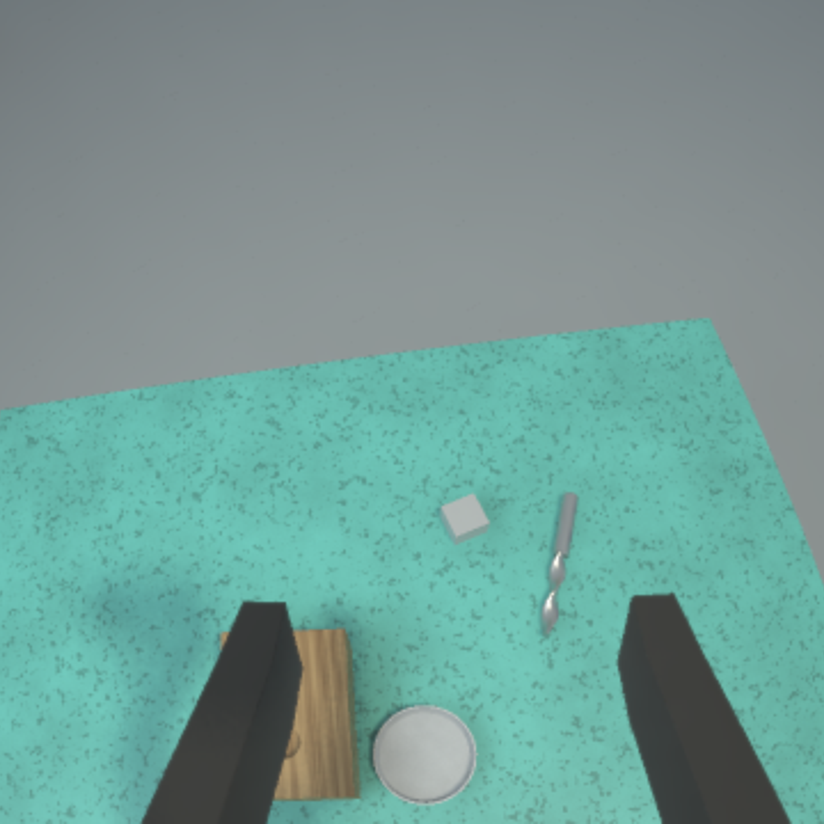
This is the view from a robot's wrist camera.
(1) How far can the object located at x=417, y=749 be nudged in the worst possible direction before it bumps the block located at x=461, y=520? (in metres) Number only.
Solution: 0.12
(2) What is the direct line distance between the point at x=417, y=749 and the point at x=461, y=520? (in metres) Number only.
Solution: 0.16
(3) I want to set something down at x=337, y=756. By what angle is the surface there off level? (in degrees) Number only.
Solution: 0
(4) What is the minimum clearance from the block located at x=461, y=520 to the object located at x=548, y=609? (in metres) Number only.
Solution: 0.05
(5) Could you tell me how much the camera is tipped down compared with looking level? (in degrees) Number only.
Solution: 58
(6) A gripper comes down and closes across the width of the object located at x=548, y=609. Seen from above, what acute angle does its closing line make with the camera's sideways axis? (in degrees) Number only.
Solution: 15
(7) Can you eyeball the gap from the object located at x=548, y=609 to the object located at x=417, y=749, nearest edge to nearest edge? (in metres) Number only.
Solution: 0.08
